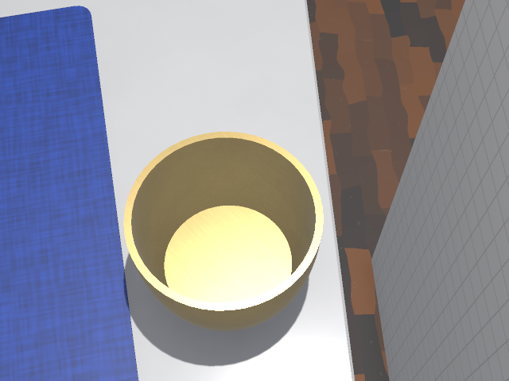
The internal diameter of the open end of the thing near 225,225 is 10cm.
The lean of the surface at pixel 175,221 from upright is 19°.
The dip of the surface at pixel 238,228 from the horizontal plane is 0°.
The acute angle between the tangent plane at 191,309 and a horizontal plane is 90°.
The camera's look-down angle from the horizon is 62°.
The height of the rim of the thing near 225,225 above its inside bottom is 7cm.
